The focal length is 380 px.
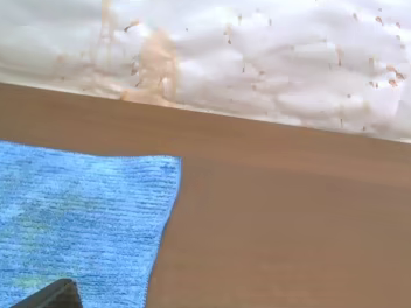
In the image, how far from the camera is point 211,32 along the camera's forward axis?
57.1cm

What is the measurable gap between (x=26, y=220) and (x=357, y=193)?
36.7 centimetres

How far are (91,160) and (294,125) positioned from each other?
0.33 m

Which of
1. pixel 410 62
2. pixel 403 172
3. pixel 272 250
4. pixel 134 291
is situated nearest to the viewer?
pixel 134 291

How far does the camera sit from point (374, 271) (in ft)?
1.12

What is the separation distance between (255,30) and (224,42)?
0.05 m

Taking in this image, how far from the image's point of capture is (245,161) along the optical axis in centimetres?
49.7

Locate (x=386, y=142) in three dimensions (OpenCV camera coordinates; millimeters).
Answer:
(301, -20, 599)

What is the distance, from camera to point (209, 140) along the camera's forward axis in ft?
1.76

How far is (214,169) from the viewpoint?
0.47 meters

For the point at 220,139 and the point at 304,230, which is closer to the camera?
the point at 304,230

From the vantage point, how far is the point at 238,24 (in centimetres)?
56.2

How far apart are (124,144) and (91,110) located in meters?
0.11

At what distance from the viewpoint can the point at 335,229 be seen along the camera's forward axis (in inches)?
15.45

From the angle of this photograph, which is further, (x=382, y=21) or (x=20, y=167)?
(x=382, y=21)

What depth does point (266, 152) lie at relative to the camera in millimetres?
526

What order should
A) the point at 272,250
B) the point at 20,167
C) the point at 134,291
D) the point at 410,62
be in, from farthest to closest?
the point at 410,62 → the point at 20,167 → the point at 272,250 → the point at 134,291

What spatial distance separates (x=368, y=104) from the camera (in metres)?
0.59

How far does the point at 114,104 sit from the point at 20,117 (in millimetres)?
134

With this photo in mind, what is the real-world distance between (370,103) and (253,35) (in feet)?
0.71

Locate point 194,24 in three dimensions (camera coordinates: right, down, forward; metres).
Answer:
(-0.015, -0.192, 0.568)

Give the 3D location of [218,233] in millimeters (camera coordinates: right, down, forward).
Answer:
(14, 78, 369)

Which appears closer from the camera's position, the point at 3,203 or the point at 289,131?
the point at 3,203
